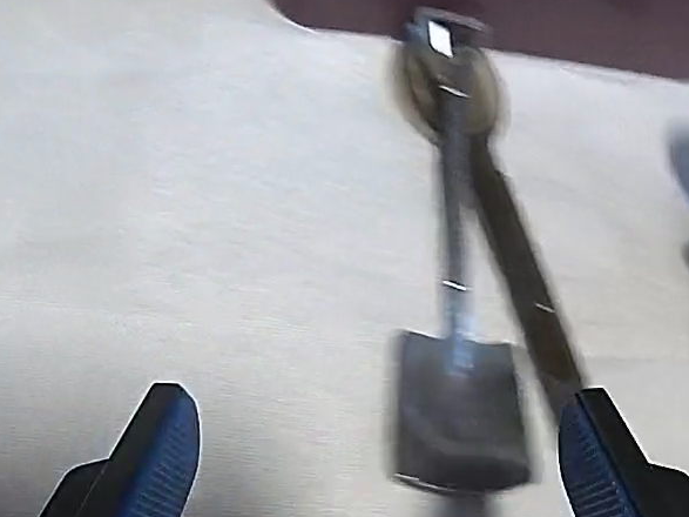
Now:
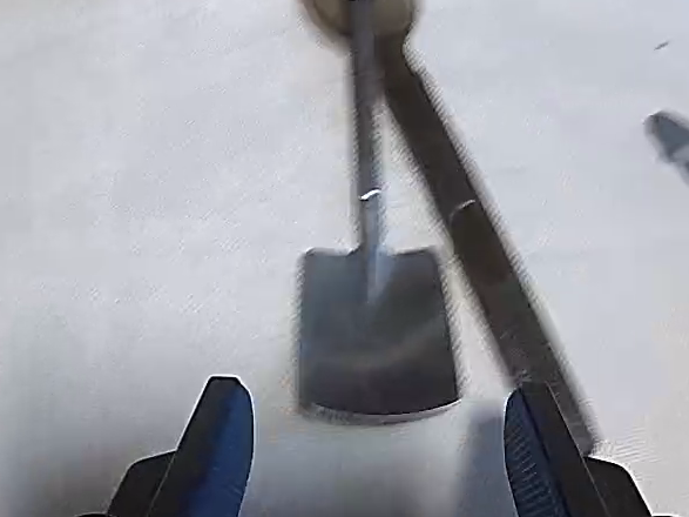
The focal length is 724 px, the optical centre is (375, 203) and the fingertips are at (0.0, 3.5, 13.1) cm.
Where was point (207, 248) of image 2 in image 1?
[301, 313]
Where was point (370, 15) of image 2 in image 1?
[461, 113]
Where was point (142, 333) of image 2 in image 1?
[239, 388]
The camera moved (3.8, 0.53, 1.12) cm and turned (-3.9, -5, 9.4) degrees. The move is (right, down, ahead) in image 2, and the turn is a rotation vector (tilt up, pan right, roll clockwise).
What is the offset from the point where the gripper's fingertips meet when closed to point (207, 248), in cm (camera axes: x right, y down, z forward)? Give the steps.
Match in image 1: (301, 313)
Lens distortion: small
With the camera's turn undone = (301, 313) rotated by (3.9, 5, -9.4) degrees = (379, 268)
Disparity in x = 379 − 207 = 172 px
Pixels from centre = 379 − 375 = 4 px
Depth = (focal length × move right − pixels from centre × move ahead) ÷ disparity = (724 × 3.8 − 4 × 1.12) ÷ 172 = (2751.2 − 4.48) ÷ 172 = 2746.72 ÷ 172 = 16.0 cm
Right of the camera = (x − centre x) × depth ÷ focal length = (207 − 375) × 16.0 ÷ 724 = -3.7 cm
Down from the camera = (y − centre y) × depth ÷ focal length = (248 − 203) × 16.0 ÷ 724 = 1.0 cm
From the fingertips = (right, down, depth) − fingertips = (-3.7, 1.0, 16.0) − (0.0, 3.5, 13.1) = (-3.7, -2.5, 2.9) cm
Would closing now pinch that exact spot? no
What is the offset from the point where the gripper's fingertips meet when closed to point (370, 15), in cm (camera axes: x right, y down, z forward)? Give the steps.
Match in image 1: (461, 113)
Lens distortion: small
With the camera's turn undone = (461, 113) rotated by (3.9, 5, -9.4) degrees = (507, 43)
Disparity in x = 507 − 370 = 137 px
Pixels from centre = 507 − 375 = 132 px
Depth = (focal length × move right − pixels from centre × move ahead) ÷ disparity = (724 × 3.8 − 132 × 1.12) ÷ 137 = (2751.2 − 147.84) ÷ 137 = 2603.36 ÷ 137 = 19.0 cm
Right of the camera = (x − centre x) × depth ÷ focal length = (370 − 375) × 19.0 ÷ 724 = -0.1 cm
Down from the camera = (y − centre y) × depth ÷ focal length = (15 − 203) × 19.0 ÷ 724 = -4.9 cm
From the fingertips = (right, down, depth) − fingertips = (-0.1, -4.9, 19.0) − (0.0, 3.5, 13.1) = (-0.1, -8.4, 5.9) cm
Would closing now pinch that exact spot? no
